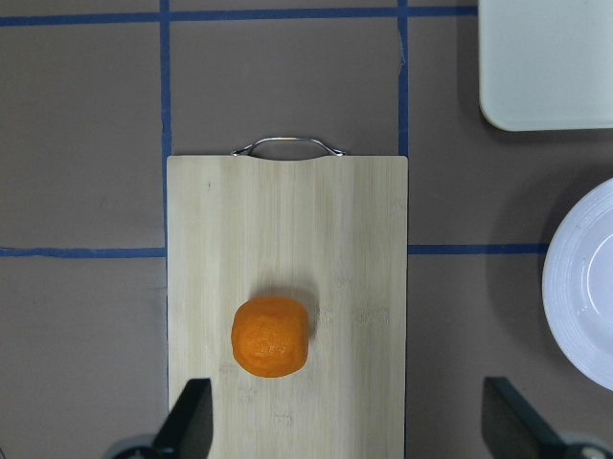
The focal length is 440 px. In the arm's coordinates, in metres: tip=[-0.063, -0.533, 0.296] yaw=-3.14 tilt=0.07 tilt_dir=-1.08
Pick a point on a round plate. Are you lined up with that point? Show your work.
Round plate: at (578, 272)
Where the gripper would land: (330, 275)
Offset right in the picture ~ 0.239 m
Offset up in the picture ~ 0.005 m
Picture right, in the arm's axes = (cos(yaw), sin(yaw)) = (cos(-3.14), sin(-3.14)) = (-1.000, -0.002)
Picture up, in the arm's axes = (-sin(yaw), cos(yaw)) = (0.002, -1.000)
Move = offset right * picture right + offset up * picture up = 0.239 * (-1.000, -0.002) + 0.005 * (0.002, -1.000) = (-0.239, -0.005) m
New position = tip + move = (-0.063, -0.533) + (-0.239, -0.005) = (-0.302, -0.538) m
Length of the move = sqrt((-0.239)**2 + (-0.005)**2) = 0.239 m
Lined up (within 0.02 m)? 0.239 >= 0.02, so no
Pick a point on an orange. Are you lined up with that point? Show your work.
Orange: at (271, 324)
Where the gripper would land: (330, 275)
Offset right in the picture ~ -0.053 m
Offset up in the picture ~ -0.034 m
Picture right, in the arm's axes = (cos(yaw), sin(yaw)) = (cos(-3.14), sin(-3.14)) = (-1.000, -0.002)
Picture up, in the arm's axes = (-sin(yaw), cos(yaw)) = (0.002, -1.000)
Move = offset right * picture right + offset up * picture up = -0.053 * (-1.000, -0.002) + (-0.034) * (0.002, -1.000) = (0.053, 0.034) m
New position = tip + move = (-0.063, -0.533) + (0.053, 0.034) = (-0.010, -0.499) m
Length of the move = sqrt(0.053**2 + 0.034**2) = 0.063 m
Lined up (within 0.02 m)? 0.063 >= 0.02, so no
